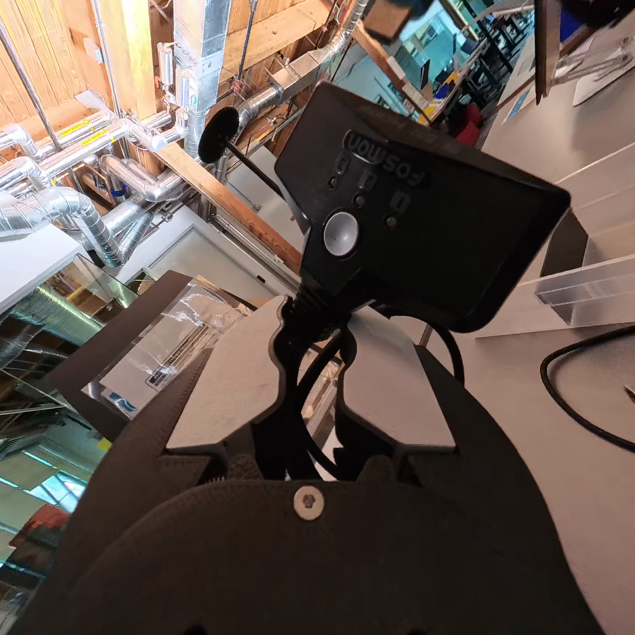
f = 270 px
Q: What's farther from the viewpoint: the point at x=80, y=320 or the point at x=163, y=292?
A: point at x=80, y=320
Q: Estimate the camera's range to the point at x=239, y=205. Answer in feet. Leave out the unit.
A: 9.9
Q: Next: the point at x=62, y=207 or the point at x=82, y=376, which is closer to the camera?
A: point at x=82, y=376
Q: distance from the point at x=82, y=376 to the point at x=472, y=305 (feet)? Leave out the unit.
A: 1.8
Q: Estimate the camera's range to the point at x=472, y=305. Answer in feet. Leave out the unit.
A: 0.2
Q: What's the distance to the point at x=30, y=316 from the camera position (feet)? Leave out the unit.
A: 9.9
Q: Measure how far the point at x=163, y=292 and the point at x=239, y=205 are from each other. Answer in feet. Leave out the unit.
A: 9.2
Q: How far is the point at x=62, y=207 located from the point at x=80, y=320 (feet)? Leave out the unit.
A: 9.1
